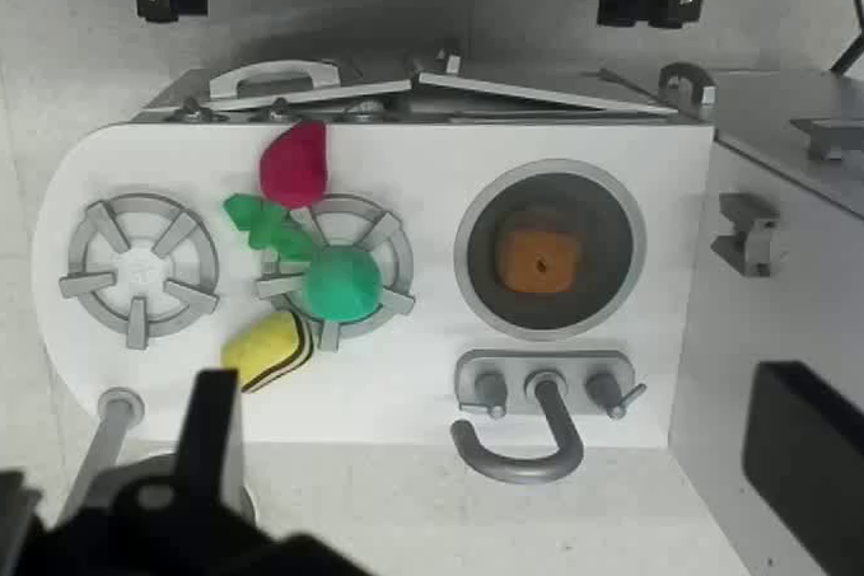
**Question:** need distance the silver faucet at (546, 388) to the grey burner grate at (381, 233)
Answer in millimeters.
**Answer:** ~207 mm.

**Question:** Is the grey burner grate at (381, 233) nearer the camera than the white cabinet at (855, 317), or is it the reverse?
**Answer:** The white cabinet.

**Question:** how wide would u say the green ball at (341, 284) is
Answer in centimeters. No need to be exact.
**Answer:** ~7 cm.

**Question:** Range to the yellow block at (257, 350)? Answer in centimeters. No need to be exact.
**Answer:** ~86 cm.

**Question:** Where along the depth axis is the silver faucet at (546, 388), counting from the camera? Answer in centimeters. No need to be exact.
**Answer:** ~84 cm.

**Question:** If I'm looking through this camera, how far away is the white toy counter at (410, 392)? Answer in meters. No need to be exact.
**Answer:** ~0.88 m.

